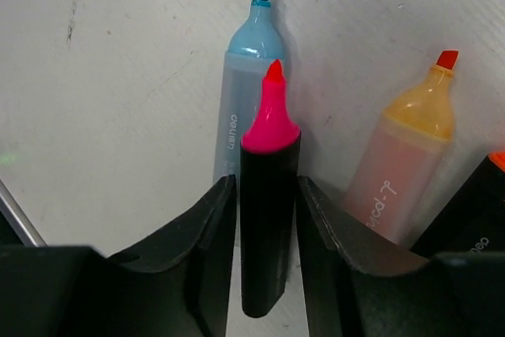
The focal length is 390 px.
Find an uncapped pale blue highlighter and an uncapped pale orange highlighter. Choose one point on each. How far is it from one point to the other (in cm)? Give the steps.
Uncapped pale blue highlighter: pixel (241, 90), depth ≈ 14.4 cm
Uncapped pale orange highlighter: pixel (407, 154), depth ≈ 12.5 cm
Gap in the image plane ≈ 5.9 cm
Depth gap = 14.4 - 12.5 = 1.9 cm
Distance = sqrt(gap in the image plane^2 + depth gap^2) = sqrt(5.9^2 + 1.9^2) = 6.2 cm
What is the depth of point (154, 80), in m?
0.18
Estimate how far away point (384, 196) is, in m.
0.13
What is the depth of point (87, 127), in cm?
19.9
